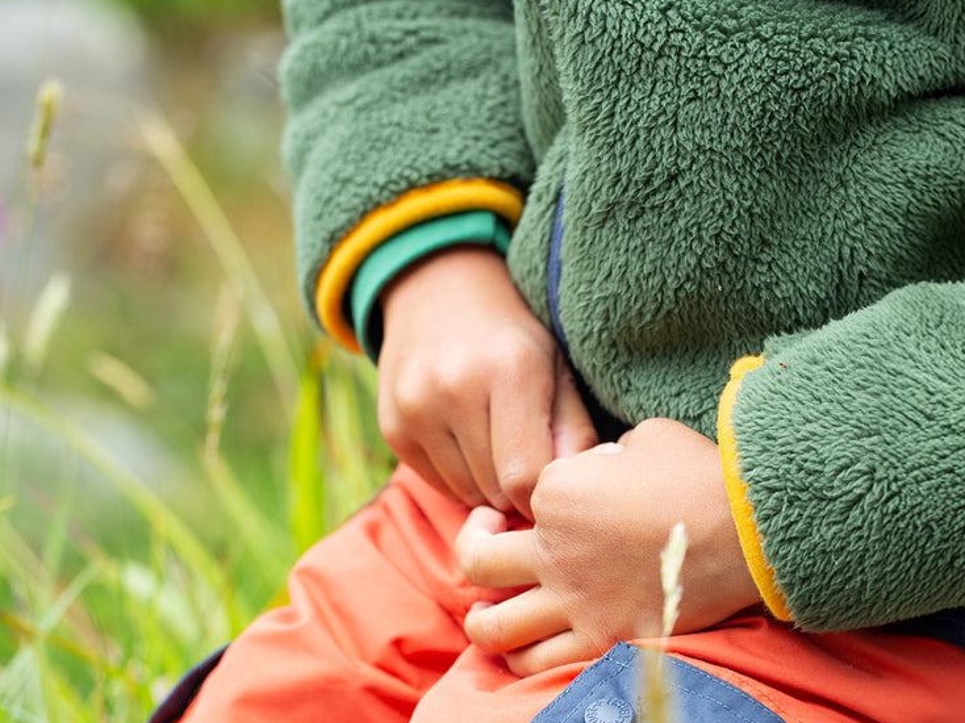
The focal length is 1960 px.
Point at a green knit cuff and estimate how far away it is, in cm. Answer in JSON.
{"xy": [412, 254], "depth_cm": 67.7}
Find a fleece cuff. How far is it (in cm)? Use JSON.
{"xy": [744, 497], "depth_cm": 56.2}
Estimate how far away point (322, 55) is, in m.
0.712
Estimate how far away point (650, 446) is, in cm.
60.0
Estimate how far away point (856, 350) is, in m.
0.565
